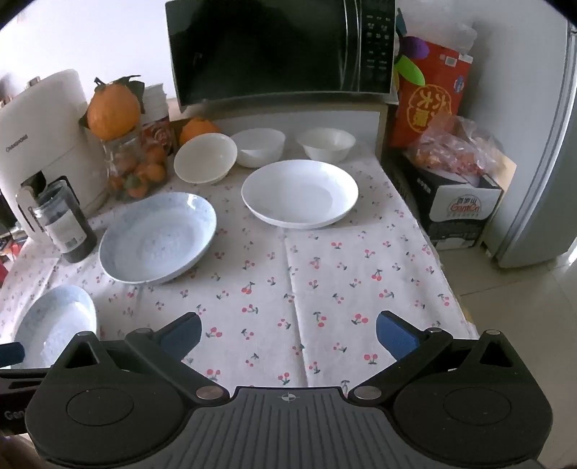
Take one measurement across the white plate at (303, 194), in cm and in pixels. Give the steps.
Physical span ≈ 17.3 cm
Edge pixels: (241, 194), (358, 194)
Apparent span = 358 - 241 = 117 px
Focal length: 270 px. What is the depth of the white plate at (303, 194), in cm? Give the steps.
Distance = focal length · physical span / apparent span = 270 · 17.3 / 117 = 39.9 cm
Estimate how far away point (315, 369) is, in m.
0.23
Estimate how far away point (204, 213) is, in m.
0.37
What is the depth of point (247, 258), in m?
0.34
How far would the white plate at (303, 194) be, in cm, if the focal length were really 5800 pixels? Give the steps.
Distance = focal length · physical span / apparent span = 5800 · 17.3 / 117 = 857.6 cm
